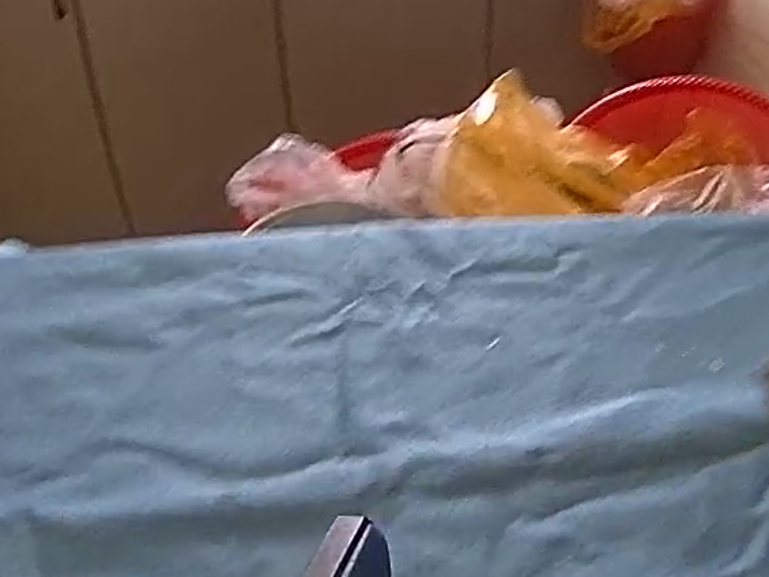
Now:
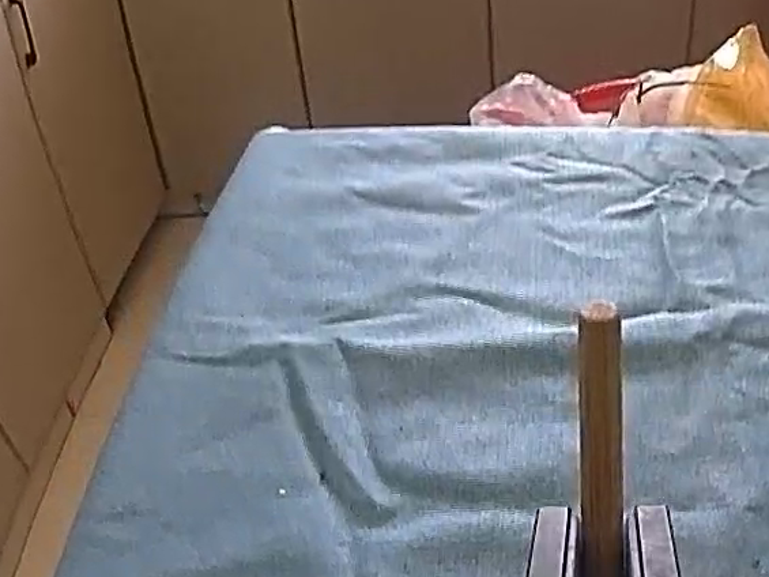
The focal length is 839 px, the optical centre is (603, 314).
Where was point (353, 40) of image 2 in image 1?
[149, 88]
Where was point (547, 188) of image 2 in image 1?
[237, 313]
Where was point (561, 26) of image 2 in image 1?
[354, 63]
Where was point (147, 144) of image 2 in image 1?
out of view
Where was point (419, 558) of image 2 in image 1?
out of view
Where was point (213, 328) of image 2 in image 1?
out of view
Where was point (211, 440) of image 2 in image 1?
out of view
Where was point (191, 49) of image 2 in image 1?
out of view
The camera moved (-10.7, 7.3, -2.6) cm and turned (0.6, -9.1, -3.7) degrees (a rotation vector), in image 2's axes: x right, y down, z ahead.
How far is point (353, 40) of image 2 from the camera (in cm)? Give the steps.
Same point in image 1: (149, 88)
Lens distortion: too large to triangulate
Depth by eye ≈ 144.9 cm
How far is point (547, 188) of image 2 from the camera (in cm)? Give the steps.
Same point in image 1: (237, 313)
Lens distortion: too large to triangulate
Depth by eye ≈ 52.6 cm
